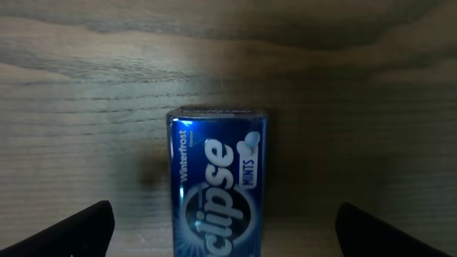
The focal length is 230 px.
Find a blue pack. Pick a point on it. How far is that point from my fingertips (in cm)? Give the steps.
Where the fingertips would meet: pixel (227, 202), depth ≈ 9.9 cm
Blue pack: pixel (216, 135), depth ≈ 9.2 cm
Forward = object depth - fingertip depth = 9.2 - 9.9 = -0.7 cm
Right of the fingertips ≈ -0.4 cm
Down from the fingertips ≈ -2.8 cm
Straight-line distance = sqrt(forward^2 + right^2 + down^2) = sqrt((-0.7)^2 + (-0.4)^2 + (-2.8)^2) = 2.9 cm
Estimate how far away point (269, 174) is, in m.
0.12
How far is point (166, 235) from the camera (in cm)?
12.5
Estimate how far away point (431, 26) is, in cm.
10.8
